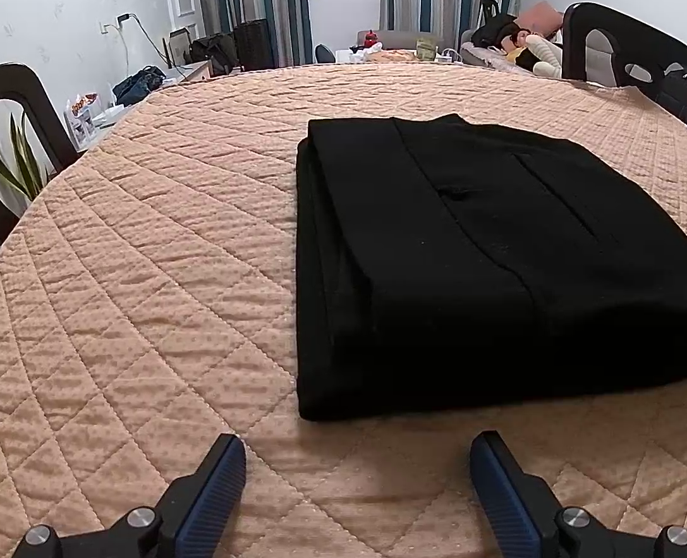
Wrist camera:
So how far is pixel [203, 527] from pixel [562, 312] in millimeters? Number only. 120
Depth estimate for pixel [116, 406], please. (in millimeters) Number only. 127
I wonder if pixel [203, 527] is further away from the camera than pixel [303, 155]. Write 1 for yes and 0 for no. 0
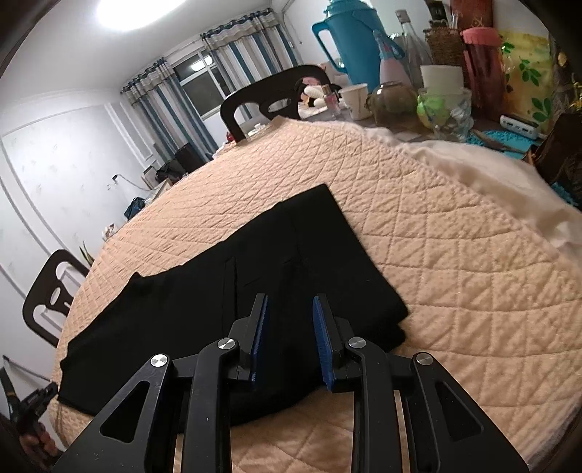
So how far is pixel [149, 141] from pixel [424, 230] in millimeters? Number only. 4539
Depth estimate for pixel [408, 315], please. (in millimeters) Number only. 121
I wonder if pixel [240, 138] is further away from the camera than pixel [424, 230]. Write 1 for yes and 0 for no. 1
